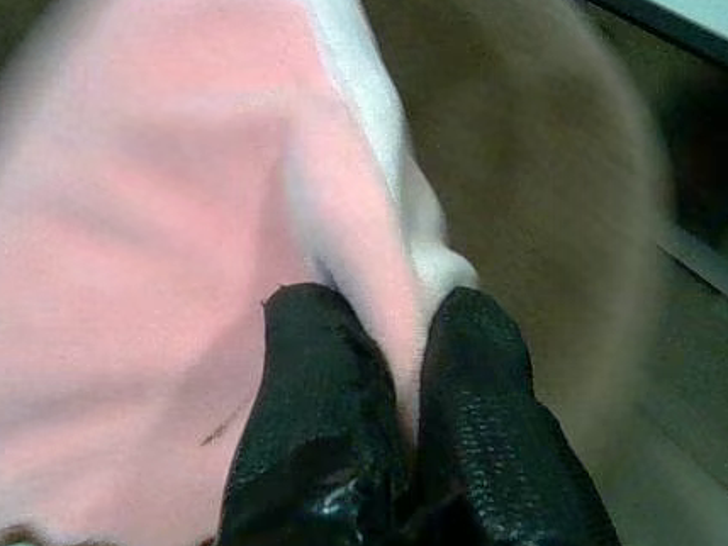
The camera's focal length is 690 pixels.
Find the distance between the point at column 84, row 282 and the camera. 0.125 metres.
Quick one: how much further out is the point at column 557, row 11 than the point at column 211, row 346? 0.359 metres.
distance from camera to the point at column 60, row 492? 0.122 metres.
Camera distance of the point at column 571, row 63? 0.441 metres.
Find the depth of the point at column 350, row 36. 0.115 metres.
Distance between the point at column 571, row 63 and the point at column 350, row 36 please 0.364 metres.
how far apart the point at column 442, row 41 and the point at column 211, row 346 0.400 metres.
